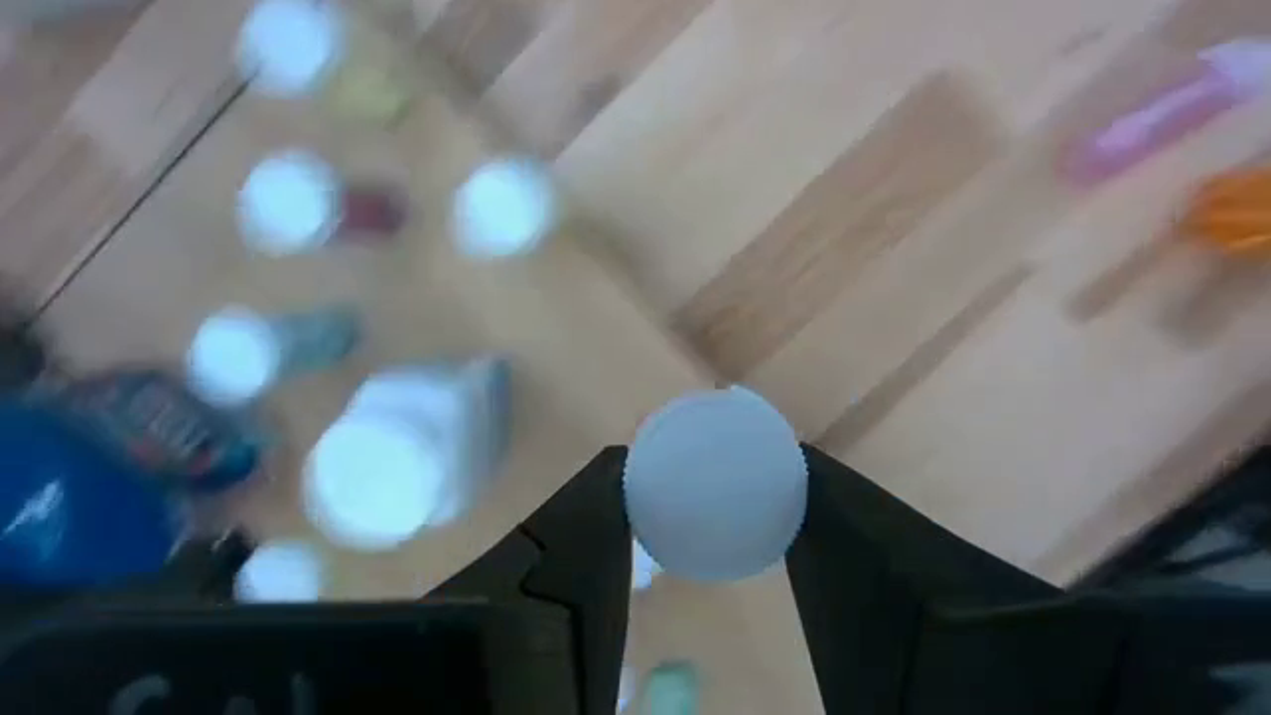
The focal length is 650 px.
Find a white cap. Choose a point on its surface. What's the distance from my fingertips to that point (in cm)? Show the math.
Where the fingertips would meet: at (701, 476), depth: about 11.0 cm
White cap: at (717, 483), depth: about 8.9 cm
Ahead = object depth - fingertip depth = 8.9 - 11.0 = -2.1 cm
Right of the fingertips: about 0.0 cm
Down from the fingertips: about -0.3 cm
Total distance = sqrt(ahead^2 + right^2 + down^2) = sqrt((-2.1)^2 + 0.0^2 + (-0.3)^2) = 2.1 cm
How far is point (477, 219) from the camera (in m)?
0.190
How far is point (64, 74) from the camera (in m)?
0.292
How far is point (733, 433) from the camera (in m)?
0.089
